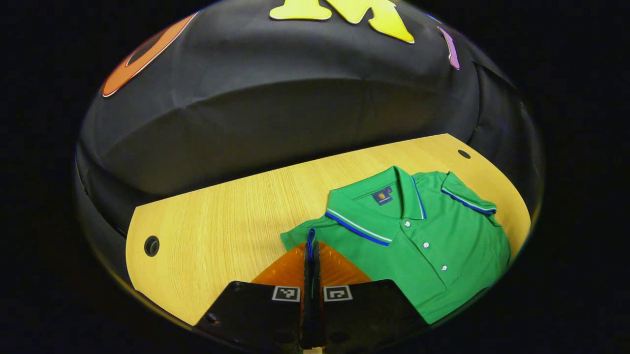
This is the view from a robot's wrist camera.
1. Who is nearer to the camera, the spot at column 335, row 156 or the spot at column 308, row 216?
spot at column 308, row 216
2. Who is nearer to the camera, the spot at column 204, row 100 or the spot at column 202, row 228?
spot at column 204, row 100
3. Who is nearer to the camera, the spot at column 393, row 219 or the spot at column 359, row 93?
spot at column 393, row 219
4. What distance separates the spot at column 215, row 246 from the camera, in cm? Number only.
17
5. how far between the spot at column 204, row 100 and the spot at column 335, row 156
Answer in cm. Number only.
26
